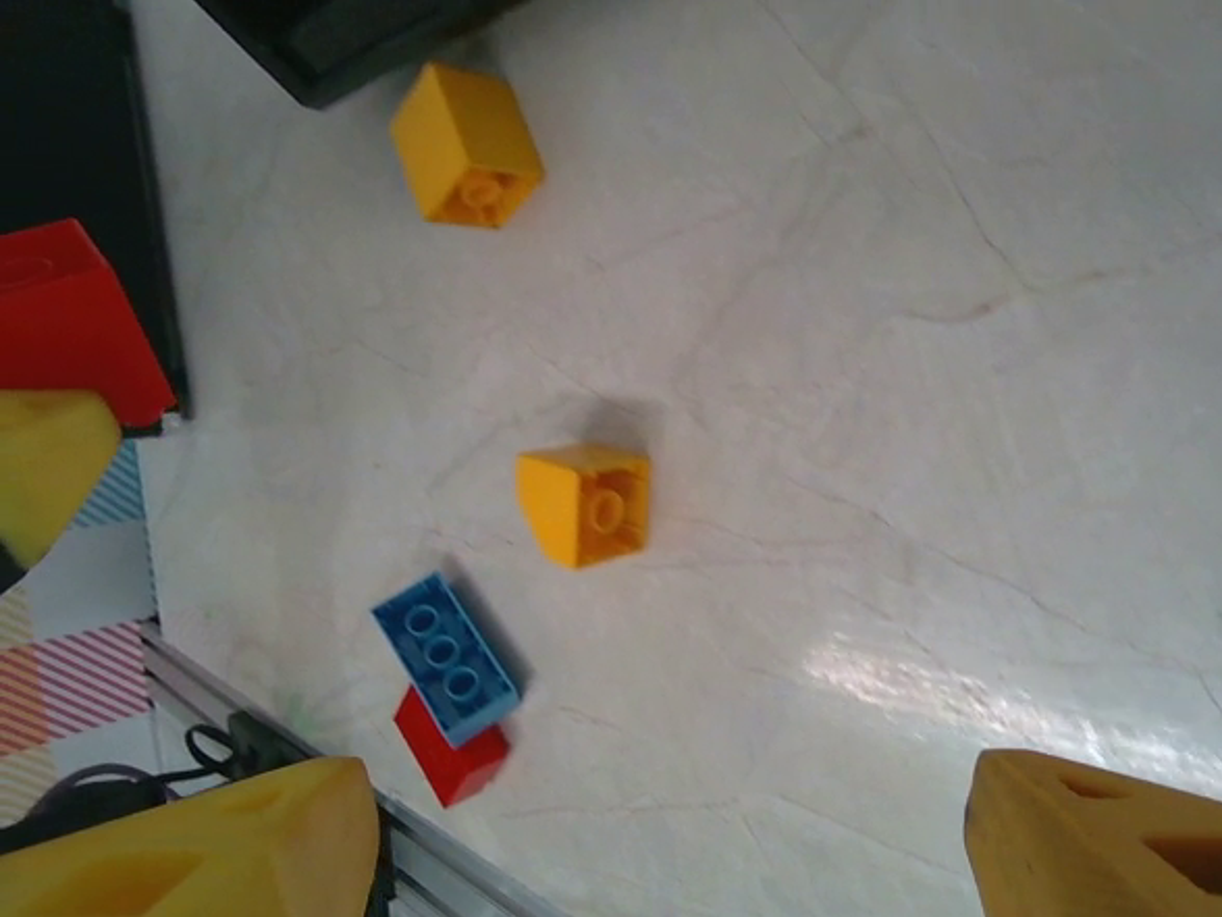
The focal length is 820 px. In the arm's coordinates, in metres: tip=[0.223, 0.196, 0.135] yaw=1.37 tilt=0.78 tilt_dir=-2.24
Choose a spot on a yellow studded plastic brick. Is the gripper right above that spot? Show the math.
Yellow studded plastic brick: pixel (468, 154)
Spot straight below the gripper: (1034, 584)
Gap right in the picture ≈ -0.164 m
Gap up in the picture ≈ 0.119 m
Picture right, in the arm's axes = (cos(yaw), sin(yaw)) = (cos(1.37), sin(1.37)) = (0.199, 0.980)
Picture up, in the arm's axes = (-sin(yaw), cos(yaw)) = (-0.980, 0.199)
Move = gap right · picture right + gap up · picture up = -0.164 · (0.199, 0.980) + 0.119 · (-0.980, 0.199) = (-0.149, -0.137) m
Goal = tip + move = (0.223, 0.196) + (-0.149, -0.137) = (0.074, 0.059) m
Length of the move = √((-0.149)² + (-0.137)²) = 0.202 m
Lined up (within 0.02 m)? 0.202 ≥ 0.02, so no
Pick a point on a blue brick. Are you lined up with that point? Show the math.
Blue brick: pixel (449, 664)
Spot straight below the gripper: (1034, 584)
Gap right in the picture ≈ -0.213 m
Gap up in the picture ≈ -0.063 m
Picture right, in the arm's axes = (cos(yaw), sin(yaw)) = (cos(1.37), sin(1.37)) = (0.199, 0.980)
Picture up, in the arm's axes = (-sin(yaw), cos(yaw)) = (-0.980, 0.199)
Move = gap right · picture right + gap up · picture up = -0.213 · (0.199, 0.980) + (-0.063) · (-0.980, 0.199) = (0.019, -0.221) m
Goal = tip + move = (0.223, 0.196) + (0.019, -0.221) = (0.242, -0.025) m
Length of the move = √(0.019² + (-0.221)²) = 0.222 m
Lined up (within 0.02 m)? 0.222 ≥ 0.02, so no
